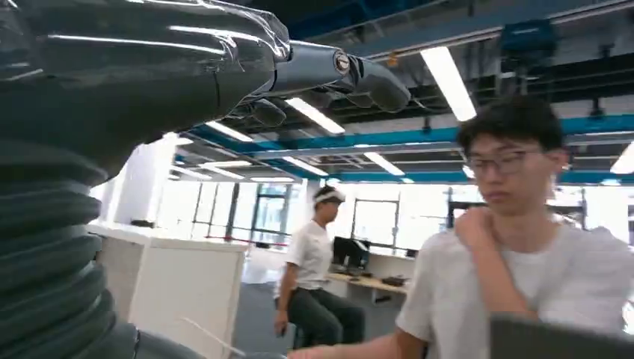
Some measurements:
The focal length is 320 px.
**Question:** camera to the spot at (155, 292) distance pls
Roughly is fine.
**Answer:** Depth: 517 mm.

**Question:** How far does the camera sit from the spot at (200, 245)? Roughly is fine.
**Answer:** It's roughly 573 mm from the lens.

